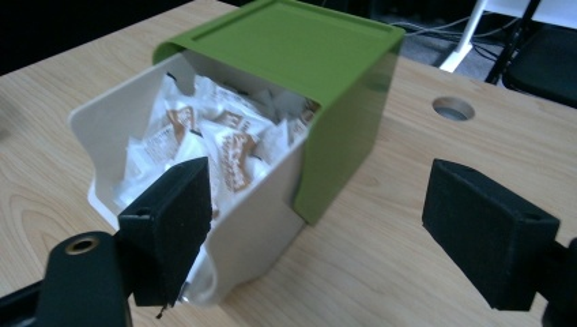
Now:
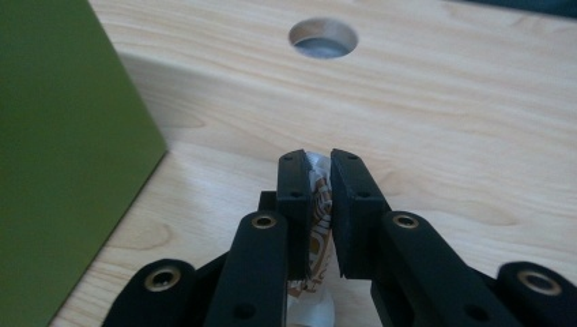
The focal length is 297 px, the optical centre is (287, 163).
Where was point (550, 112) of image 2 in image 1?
out of view
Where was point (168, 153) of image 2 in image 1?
[372, 149]
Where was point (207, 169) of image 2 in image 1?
[392, 160]
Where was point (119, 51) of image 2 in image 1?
hidden
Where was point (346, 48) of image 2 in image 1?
[465, 116]
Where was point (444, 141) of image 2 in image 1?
[522, 174]
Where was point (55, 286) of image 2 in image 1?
[339, 185]
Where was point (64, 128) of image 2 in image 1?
[368, 126]
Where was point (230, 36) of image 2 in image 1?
[398, 98]
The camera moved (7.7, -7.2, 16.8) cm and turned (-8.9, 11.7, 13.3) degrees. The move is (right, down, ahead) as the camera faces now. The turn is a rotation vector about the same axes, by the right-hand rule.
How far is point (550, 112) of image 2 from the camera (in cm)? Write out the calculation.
Match in image 1: out of view, so can't triangulate
Depth ≈ 17.5 cm
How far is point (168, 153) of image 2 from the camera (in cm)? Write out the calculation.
Match in image 1: (372, 149)
Lens distortion: small
Corrected for the turn = (372, 149) rotated by (8.9, -11.7, -13.3) degrees = (300, 91)
Shift in x = 300 - 168 = 132 px
Pixels from centre = 300 - 287 = 13 px
Depth = (focal length · move right - pixels from centre · move ahead) / shift = (297 · 7.7 - 13 · 16.8) / 132 = (2286.9 - 218.4) / 132 = 2068.5 / 132 = 15.7 cm
